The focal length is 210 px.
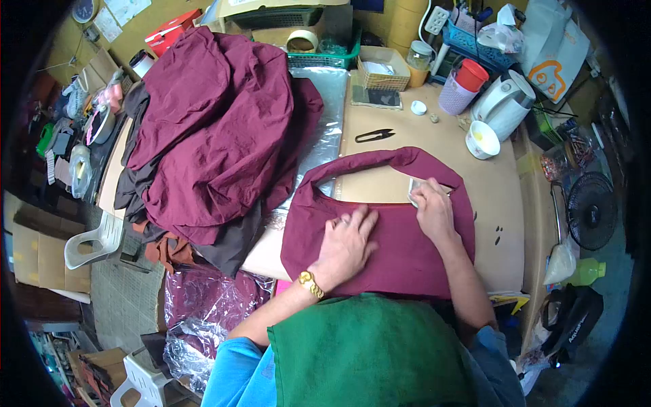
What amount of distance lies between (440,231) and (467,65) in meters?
0.43

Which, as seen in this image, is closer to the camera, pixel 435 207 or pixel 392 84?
pixel 435 207

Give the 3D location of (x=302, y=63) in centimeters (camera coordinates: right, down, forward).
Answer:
(-6.0, -41.9, 50.5)

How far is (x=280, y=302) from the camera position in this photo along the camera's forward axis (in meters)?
0.31

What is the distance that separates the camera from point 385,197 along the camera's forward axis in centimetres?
41.9

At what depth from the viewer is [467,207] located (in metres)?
0.36

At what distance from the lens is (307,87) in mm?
374

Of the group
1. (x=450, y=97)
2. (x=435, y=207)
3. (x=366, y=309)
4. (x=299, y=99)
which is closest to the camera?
(x=366, y=309)

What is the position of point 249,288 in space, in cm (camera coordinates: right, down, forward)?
(-19.3, 21.7, 50.0)

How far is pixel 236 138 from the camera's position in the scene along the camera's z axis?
306 millimetres

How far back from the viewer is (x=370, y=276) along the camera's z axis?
37.1cm

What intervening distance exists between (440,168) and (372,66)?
14.30 inches

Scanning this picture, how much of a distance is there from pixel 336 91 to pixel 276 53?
0.686ft

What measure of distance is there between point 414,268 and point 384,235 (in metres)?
0.09

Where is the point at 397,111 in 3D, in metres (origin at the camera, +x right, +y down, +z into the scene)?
(0.194, -0.248, 0.479)

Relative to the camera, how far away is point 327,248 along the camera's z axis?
35.0 cm

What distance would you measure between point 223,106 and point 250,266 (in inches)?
12.53

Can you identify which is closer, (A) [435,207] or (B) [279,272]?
(A) [435,207]

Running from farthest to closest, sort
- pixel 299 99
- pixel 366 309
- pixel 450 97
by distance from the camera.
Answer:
pixel 450 97 → pixel 299 99 → pixel 366 309

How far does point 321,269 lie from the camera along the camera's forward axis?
32.3cm

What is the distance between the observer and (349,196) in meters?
0.43

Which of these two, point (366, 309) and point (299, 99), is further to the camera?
point (299, 99)

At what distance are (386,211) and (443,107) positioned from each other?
1.191ft
